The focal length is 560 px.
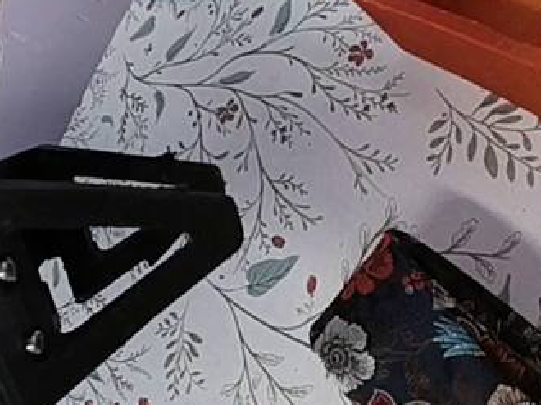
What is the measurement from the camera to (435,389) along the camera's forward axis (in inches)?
6.14

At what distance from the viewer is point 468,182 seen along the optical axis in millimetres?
217

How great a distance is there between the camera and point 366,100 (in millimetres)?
263

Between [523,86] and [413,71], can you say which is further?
[413,71]

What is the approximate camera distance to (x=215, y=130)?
1.079ft

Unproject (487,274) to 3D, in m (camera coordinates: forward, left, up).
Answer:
(0.200, -0.083, -0.025)

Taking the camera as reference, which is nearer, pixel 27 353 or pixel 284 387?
pixel 27 353

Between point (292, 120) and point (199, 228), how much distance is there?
15.2 cm

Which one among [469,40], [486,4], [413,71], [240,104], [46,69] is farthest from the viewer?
[46,69]

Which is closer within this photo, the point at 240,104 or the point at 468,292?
the point at 468,292

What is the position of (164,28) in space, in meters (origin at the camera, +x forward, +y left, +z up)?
(0.404, 0.077, 0.132)

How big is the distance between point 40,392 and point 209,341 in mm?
152

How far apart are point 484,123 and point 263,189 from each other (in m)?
0.119

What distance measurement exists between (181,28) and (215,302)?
0.209m

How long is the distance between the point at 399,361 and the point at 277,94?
18.0 cm

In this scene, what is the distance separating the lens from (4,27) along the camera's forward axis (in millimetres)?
458

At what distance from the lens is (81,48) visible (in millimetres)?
515

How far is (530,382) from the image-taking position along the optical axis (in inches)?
5.87

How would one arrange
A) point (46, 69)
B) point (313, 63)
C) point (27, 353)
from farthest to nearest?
point (46, 69) > point (313, 63) > point (27, 353)

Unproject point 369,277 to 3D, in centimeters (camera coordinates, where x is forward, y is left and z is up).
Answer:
(18.2, -3.3, -2.4)

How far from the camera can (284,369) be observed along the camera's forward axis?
24.5 cm

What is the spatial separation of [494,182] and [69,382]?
0.169m

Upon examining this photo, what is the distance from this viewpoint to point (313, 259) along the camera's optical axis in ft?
0.836
